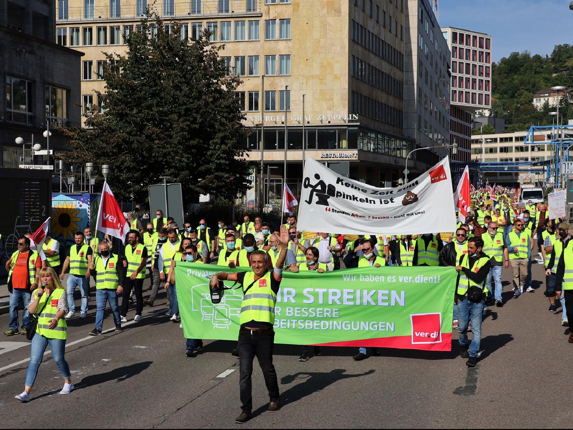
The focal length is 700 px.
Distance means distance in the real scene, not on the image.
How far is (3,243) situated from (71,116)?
2005 centimetres

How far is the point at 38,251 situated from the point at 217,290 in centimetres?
780

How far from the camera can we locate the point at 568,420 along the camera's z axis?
284 inches

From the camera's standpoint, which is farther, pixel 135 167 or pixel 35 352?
pixel 135 167

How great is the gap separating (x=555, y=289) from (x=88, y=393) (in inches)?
350

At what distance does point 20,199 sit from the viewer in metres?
20.7

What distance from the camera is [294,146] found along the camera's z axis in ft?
207

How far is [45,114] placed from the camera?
36141mm

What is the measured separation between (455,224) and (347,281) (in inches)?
86.5

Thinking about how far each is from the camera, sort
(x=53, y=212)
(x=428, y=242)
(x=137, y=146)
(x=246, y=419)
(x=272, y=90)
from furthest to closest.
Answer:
(x=272, y=90), (x=137, y=146), (x=53, y=212), (x=428, y=242), (x=246, y=419)

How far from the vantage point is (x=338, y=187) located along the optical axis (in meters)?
11.7

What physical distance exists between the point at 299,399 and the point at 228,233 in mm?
8831

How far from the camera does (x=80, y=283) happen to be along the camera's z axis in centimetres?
1435

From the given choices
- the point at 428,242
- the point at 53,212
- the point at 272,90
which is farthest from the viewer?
the point at 272,90

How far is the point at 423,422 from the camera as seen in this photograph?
23.5ft

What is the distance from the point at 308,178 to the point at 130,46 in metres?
24.8

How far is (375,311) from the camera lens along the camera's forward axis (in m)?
10.3

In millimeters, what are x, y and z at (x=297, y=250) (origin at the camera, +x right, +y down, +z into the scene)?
(241, 756, 14831)

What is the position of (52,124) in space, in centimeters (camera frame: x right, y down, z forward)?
(-1225, -475, 3652)

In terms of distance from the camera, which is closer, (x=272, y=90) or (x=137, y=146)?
(x=137, y=146)

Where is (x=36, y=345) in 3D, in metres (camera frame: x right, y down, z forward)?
(-3.00, 1.56, 8.36)

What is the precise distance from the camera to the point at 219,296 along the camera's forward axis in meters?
8.02

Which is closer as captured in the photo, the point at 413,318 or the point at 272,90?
the point at 413,318
